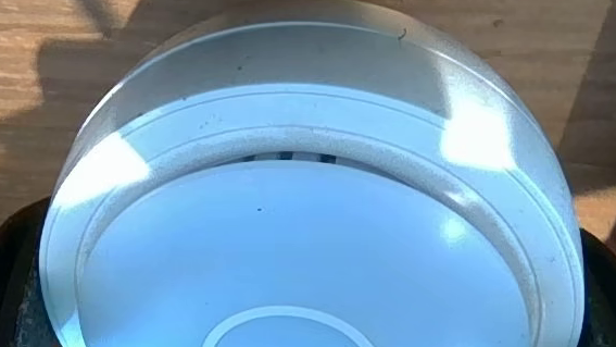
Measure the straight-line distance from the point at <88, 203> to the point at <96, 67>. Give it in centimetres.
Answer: 8.5 cm
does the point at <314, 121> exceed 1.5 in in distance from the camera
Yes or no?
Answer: Yes
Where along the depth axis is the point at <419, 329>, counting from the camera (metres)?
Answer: 0.096 m
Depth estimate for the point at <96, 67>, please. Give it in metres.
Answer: 0.170 m
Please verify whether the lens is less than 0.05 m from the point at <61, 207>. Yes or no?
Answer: No
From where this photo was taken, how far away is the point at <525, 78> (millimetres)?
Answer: 165 mm
